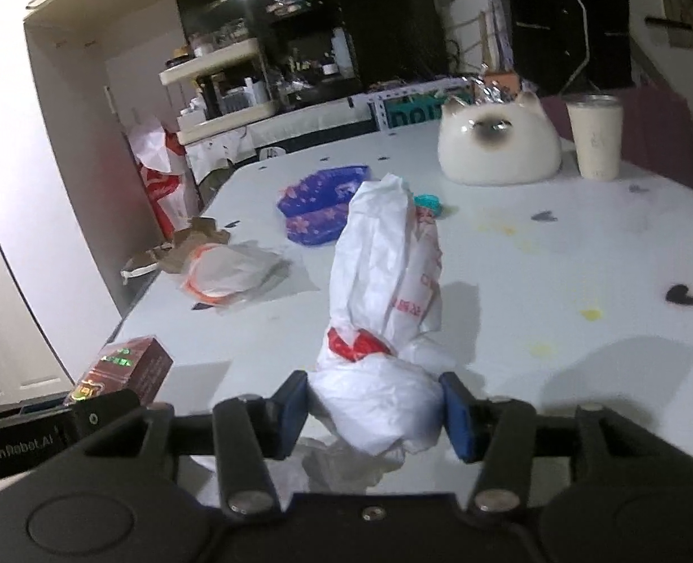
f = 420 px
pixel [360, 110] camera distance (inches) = 45.2
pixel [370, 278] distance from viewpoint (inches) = 6.1
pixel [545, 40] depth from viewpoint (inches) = 37.8
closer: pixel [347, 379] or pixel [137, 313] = pixel [347, 379]
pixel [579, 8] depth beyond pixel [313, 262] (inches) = 17.6
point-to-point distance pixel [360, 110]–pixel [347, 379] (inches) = 45.2
